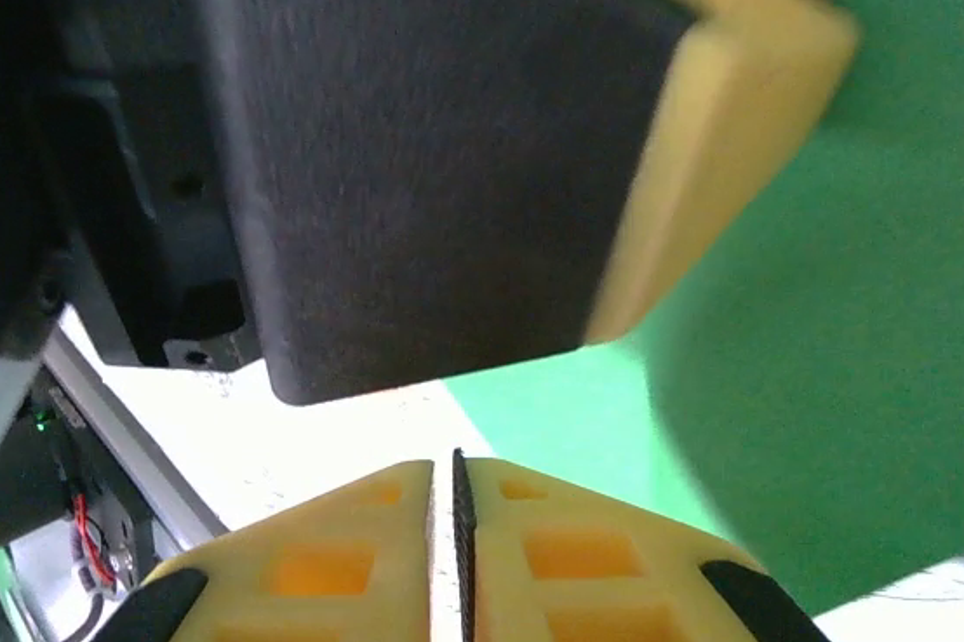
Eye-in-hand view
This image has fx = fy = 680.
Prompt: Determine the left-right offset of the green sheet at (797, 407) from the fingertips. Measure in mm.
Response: Right: 48 mm

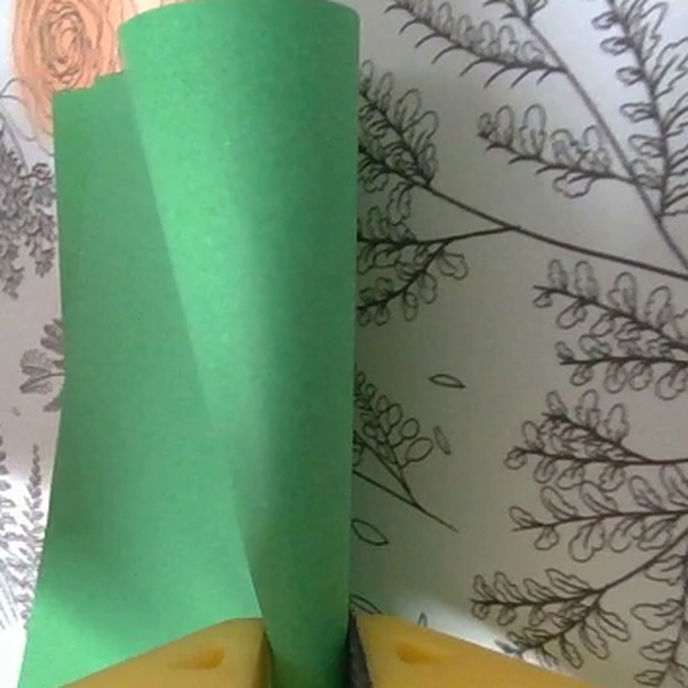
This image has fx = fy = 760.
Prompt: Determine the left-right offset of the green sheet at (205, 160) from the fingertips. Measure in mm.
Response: Left: 11 mm

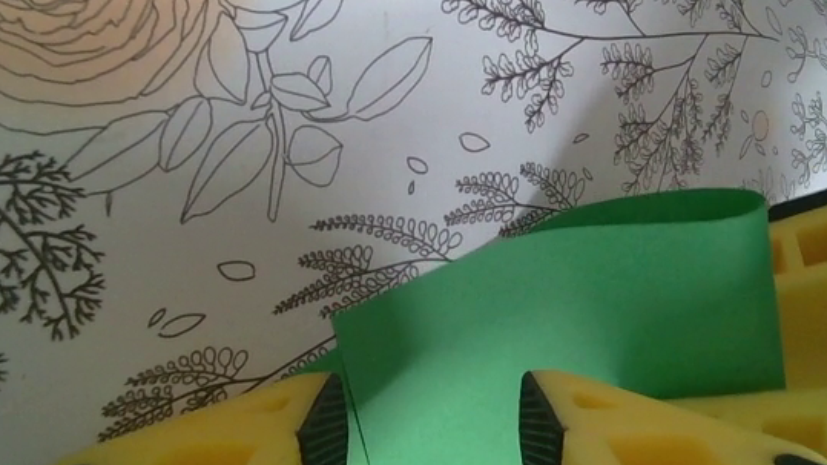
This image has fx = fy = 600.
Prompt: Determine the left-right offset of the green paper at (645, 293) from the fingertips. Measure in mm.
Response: Right: 39 mm

